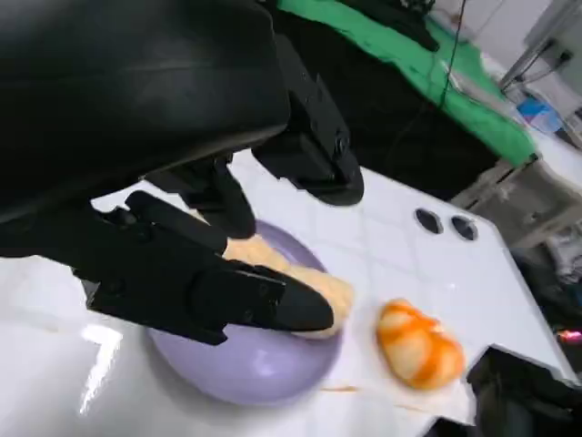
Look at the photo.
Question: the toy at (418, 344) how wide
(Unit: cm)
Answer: roughly 10.1 cm

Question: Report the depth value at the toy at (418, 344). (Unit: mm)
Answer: roughly 370 mm

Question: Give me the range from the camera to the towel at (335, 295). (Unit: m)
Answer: roughly 0.356 m

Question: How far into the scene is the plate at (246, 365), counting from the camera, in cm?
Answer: roughly 31.6 cm

